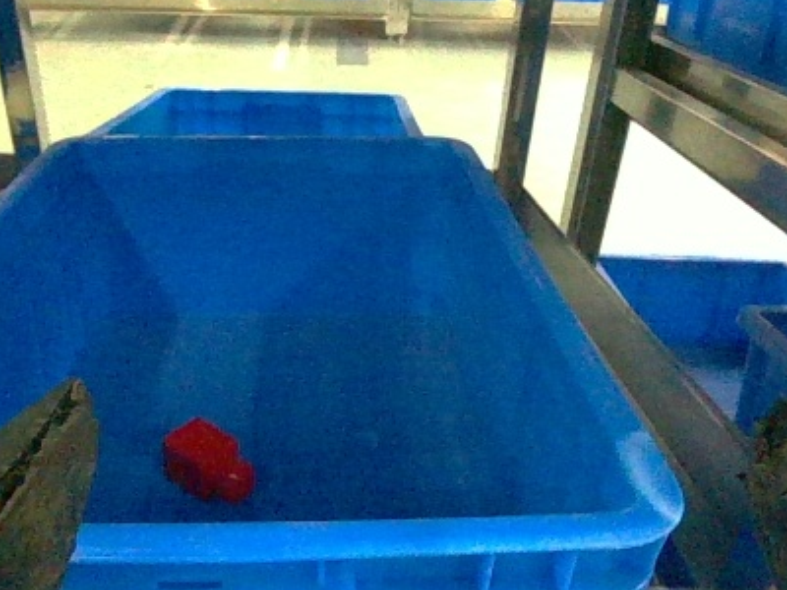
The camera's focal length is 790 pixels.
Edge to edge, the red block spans 4.3 centimeters.
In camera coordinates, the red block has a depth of 47.7 centimeters.
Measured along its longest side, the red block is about 6.2 centimeters.
